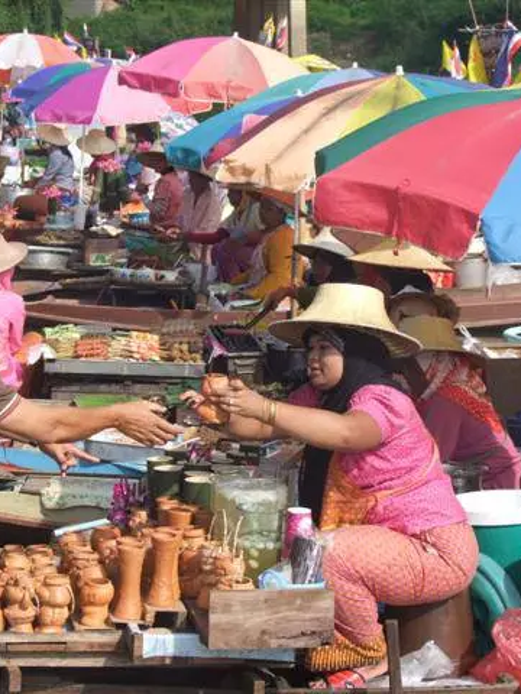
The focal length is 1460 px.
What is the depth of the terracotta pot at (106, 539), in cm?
496.9
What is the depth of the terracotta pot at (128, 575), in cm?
453.9
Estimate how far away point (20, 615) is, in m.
4.453
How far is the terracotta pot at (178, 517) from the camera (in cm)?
489.1
